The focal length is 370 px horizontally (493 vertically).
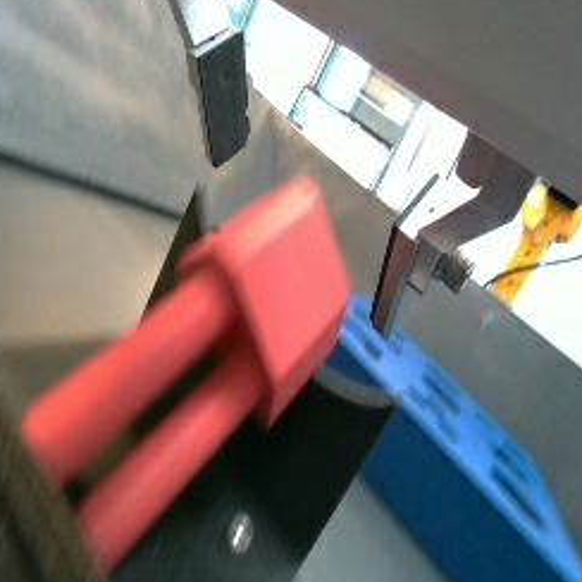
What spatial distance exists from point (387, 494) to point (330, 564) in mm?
83

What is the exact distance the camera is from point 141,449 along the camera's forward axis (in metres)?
0.109

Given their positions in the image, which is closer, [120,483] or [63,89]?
[120,483]

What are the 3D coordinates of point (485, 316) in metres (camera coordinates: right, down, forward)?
(0.272, 0.026, 0.525)

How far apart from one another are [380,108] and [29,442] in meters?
3.352

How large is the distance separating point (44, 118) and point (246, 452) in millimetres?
248

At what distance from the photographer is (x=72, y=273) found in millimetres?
212

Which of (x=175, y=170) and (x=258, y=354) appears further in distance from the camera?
(x=175, y=170)

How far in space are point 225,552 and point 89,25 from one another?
34.6cm

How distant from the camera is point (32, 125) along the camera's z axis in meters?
0.264

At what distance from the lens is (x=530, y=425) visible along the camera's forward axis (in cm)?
48.8

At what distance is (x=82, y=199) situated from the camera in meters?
0.286

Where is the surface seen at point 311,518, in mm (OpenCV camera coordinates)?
(8, 70, 153)

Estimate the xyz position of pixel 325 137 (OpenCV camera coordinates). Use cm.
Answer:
(27.6, -92.6, 298.8)

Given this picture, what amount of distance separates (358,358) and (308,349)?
13.5 centimetres

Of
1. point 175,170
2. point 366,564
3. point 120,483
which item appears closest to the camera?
point 120,483

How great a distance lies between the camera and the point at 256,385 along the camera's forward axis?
12.1cm

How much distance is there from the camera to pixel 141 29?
383mm

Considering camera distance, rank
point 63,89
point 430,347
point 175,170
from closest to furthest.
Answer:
point 63,89, point 175,170, point 430,347

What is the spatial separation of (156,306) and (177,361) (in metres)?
0.092

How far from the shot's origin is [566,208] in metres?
0.541

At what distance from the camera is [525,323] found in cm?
51.0
